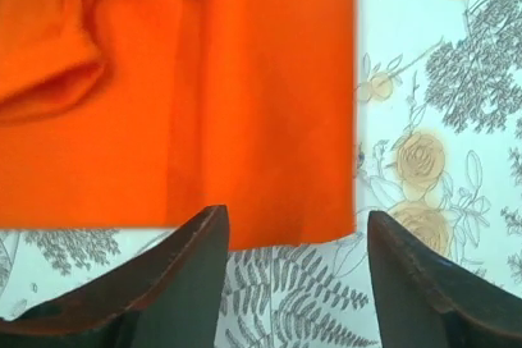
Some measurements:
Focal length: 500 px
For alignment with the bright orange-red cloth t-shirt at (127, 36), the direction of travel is left.
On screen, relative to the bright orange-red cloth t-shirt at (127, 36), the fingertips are lower.
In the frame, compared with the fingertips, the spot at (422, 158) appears higher.
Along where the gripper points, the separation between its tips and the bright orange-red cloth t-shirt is 10 cm.
